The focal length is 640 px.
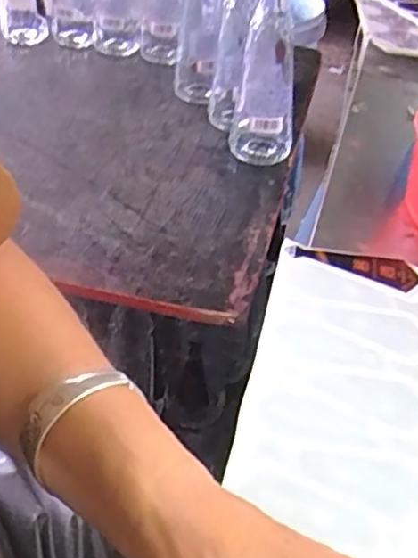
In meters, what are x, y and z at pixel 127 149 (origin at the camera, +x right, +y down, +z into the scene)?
(-0.092, -0.147, 0.719)

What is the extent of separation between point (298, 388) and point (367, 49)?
1.994ft

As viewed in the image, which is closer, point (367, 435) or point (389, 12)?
point (367, 435)

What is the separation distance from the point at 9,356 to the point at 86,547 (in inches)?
7.68

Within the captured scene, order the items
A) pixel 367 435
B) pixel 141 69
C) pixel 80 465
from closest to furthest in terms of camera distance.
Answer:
pixel 80 465 → pixel 367 435 → pixel 141 69

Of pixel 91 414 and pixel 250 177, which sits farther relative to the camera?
pixel 250 177

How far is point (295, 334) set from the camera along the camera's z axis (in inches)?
17.97

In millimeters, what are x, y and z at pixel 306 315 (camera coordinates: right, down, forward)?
(71, 27, 471)

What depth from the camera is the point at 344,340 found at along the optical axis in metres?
0.456

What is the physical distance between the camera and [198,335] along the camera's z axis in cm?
64.4

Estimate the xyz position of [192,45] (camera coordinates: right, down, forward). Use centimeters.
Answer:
(-2.1, -28.7, 77.9)

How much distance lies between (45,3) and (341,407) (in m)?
0.776

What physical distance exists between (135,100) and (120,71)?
8.7cm

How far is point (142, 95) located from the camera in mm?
840

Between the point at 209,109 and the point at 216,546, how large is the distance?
26.24 inches

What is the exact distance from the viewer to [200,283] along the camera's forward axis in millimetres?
558

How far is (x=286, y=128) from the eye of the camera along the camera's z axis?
2.324 ft

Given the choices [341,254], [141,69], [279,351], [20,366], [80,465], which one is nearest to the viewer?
[80,465]

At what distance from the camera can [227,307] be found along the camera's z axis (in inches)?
21.05

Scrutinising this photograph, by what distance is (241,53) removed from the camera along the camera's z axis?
683 millimetres

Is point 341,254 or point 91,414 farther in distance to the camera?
point 341,254

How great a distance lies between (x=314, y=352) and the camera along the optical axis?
0.444m

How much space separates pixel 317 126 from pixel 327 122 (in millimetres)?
40
